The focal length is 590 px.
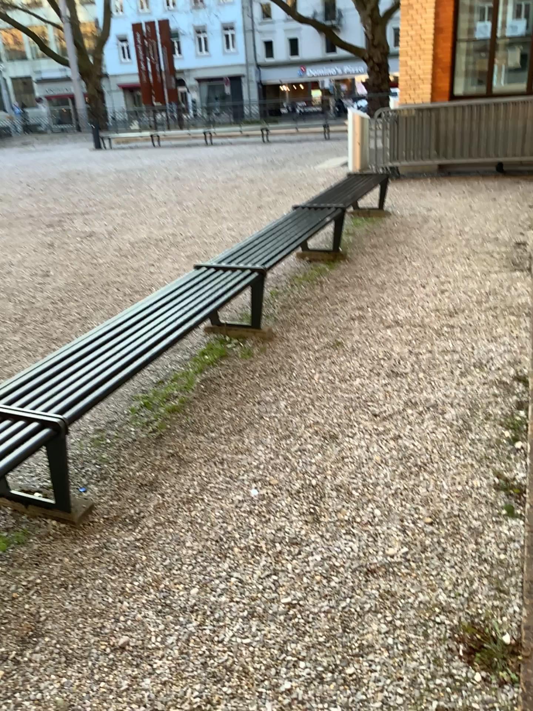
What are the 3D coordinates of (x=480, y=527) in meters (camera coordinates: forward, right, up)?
(2.20, 0.81, -0.68)

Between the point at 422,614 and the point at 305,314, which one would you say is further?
the point at 305,314

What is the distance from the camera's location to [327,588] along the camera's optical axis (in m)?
1.98

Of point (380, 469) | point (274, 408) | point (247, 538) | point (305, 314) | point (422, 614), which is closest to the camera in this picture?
point (422, 614)

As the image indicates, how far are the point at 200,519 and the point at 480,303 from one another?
2.83 meters

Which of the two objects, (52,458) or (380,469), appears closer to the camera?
(52,458)

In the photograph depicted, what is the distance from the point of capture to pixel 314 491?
2467mm

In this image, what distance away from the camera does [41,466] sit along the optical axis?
273 centimetres

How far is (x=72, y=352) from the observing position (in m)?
2.74

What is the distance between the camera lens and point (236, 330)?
419 centimetres

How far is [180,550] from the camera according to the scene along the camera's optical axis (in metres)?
2.20

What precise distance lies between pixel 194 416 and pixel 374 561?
134 cm

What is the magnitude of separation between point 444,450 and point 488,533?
0.53m

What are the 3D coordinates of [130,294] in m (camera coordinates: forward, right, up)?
(4.87, -1.12, 0.44)

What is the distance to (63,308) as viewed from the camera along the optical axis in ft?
15.5

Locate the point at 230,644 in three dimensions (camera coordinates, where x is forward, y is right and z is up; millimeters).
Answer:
(1804, -107, -912)

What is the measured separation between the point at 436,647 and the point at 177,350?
8.46ft

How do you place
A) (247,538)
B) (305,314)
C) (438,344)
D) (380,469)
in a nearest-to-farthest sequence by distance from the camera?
(247,538), (380,469), (438,344), (305,314)

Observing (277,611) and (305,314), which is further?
(305,314)

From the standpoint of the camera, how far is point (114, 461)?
2.79 meters

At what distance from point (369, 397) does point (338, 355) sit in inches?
22.1

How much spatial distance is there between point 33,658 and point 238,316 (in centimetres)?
297

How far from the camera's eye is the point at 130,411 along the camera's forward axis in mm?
3189
